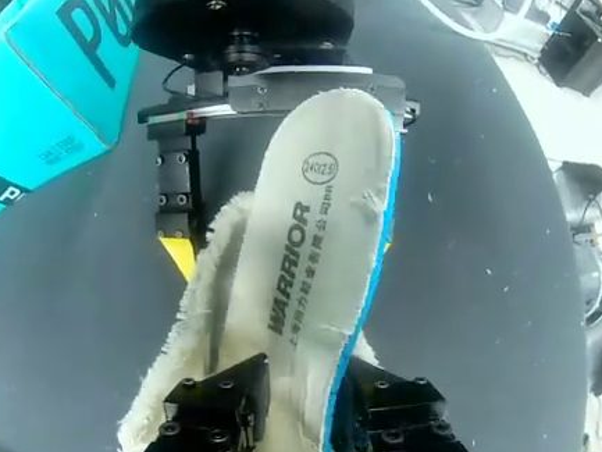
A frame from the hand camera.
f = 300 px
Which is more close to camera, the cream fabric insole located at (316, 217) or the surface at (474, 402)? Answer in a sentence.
The cream fabric insole located at (316, 217) and the surface at (474, 402) differ in depth, and the closer of them is the cream fabric insole located at (316, 217).
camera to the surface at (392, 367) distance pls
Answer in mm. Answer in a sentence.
The surface at (392, 367) appears at a camera distance of 154 mm.
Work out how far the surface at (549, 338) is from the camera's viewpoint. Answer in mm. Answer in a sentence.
The camera is separated from the surface at (549, 338) by 149 mm.
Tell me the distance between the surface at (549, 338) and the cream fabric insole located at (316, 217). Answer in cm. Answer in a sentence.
Between the surface at (549, 338) and the cream fabric insole located at (316, 217), the distance is 21 cm.
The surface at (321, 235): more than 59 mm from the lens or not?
yes
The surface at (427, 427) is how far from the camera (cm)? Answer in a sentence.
Measured from the camera, the surface at (427, 427) is 6 cm away.
